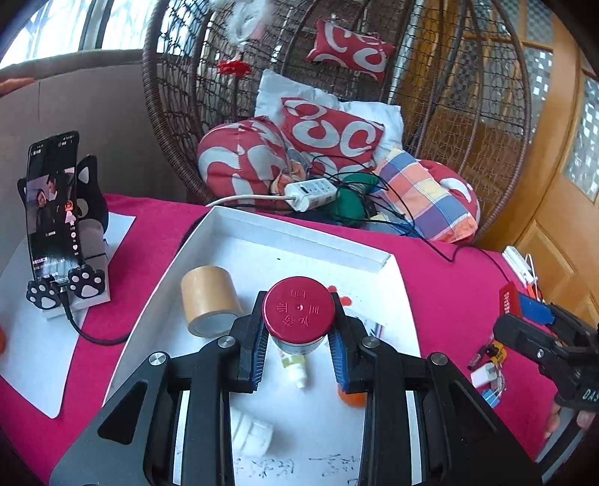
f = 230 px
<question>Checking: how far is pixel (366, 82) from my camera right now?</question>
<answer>About 73.9 centimeters.</answer>
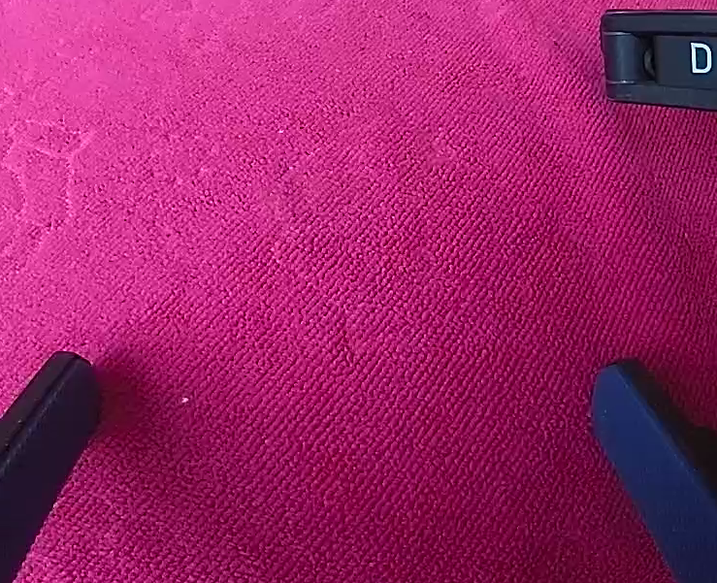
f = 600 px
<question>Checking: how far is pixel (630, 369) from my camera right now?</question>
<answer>About 10.3 centimeters.</answer>
